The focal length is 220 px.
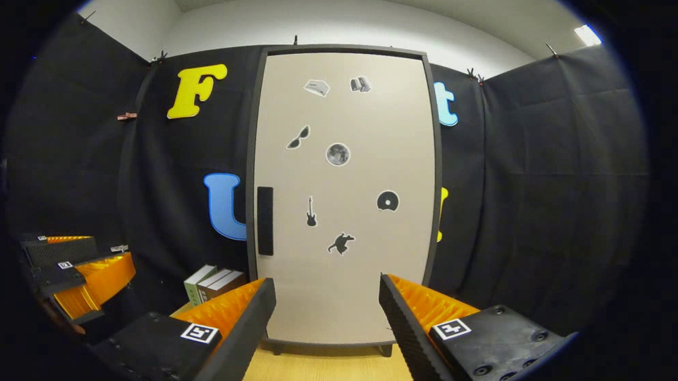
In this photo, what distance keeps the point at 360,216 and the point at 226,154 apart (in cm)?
63.4

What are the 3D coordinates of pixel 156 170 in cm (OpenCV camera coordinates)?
(-76.8, -8.5, 68.7)

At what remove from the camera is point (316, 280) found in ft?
1.328

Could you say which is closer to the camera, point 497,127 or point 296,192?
point 296,192

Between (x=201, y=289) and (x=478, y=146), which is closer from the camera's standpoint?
(x=201, y=289)

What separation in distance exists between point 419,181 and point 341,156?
155 mm

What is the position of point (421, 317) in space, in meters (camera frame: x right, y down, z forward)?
(0.042, 0.072, 0.088)

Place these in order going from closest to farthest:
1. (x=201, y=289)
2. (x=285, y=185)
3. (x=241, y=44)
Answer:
(x=285, y=185), (x=201, y=289), (x=241, y=44)

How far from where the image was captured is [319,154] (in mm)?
386

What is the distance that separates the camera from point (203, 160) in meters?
0.731

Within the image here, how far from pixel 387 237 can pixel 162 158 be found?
916 millimetres

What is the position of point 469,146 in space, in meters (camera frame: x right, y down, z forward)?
(0.644, -0.232, 0.918)

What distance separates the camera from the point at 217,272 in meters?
0.580

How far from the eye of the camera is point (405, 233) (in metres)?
0.400

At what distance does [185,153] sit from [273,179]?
606 millimetres

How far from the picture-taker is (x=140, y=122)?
2.133 ft

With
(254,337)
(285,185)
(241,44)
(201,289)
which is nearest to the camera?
(254,337)

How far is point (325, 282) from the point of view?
0.406m

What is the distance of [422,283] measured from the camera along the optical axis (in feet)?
1.334

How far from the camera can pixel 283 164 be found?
0.385 metres

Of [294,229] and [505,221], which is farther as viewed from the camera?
[505,221]

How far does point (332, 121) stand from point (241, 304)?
358 mm

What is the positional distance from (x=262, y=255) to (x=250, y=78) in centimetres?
78.1
